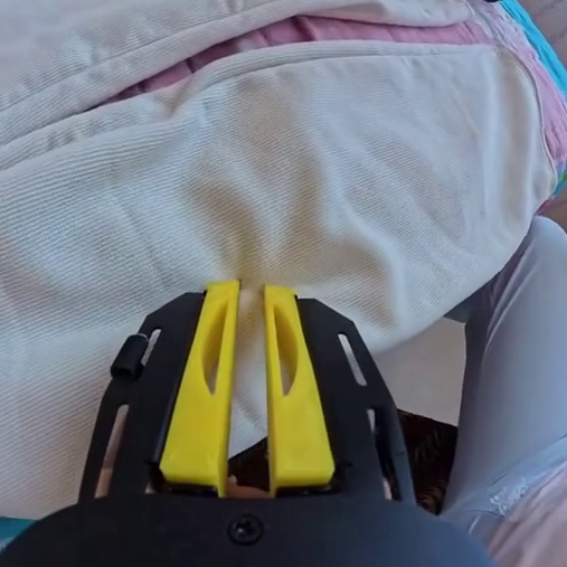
(1) From the camera, how far is the surface at (32, 292)? A rough figure will do.
Solution: 11 cm
(2) Order the surface at (345, 204) and the surface at (481, 405) by distance to the camera: which is closest?
Solution: the surface at (345, 204)
(3) Looking at this photo, would you say the surface at (284, 90) is nearer to the camera than the surface at (296, 423)?
Solution: no
